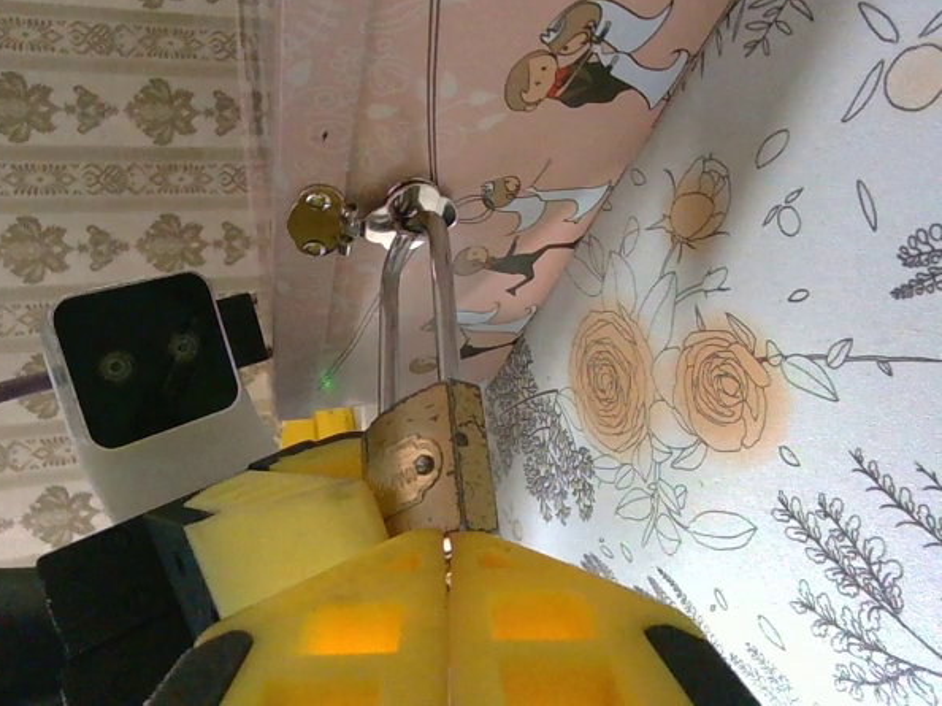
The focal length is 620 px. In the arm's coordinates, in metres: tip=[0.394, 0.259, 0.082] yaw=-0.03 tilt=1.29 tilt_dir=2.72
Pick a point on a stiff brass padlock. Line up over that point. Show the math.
Stiff brass padlock: at (425, 445)
Where the gripper would land: (796, 504)
Offset right in the image ≈ -0.012 m
Offset up in the image ≈ 0.015 m
Image right, in the arm's axes = (cos(yaw), sin(yaw)) = (cos(-0.03), sin(-0.03)) = (1.000, -0.030)
Image up, in the arm's axes = (-sin(yaw), cos(yaw)) = (0.030, 1.000)
Move = offset right × image right + offset up × image up = -0.012 × (1.000, -0.030) + 0.015 × (0.030, 1.000) = (-0.012, 0.015) m
Goal = tip + move = (0.394, 0.259) + (-0.012, 0.015) = (0.382, 0.274) m
Length of the move = √((-0.012)² + 0.015²) = 0.019 m
Lined up already (within 0.02 m)? 0.019 < 0.02, so yes
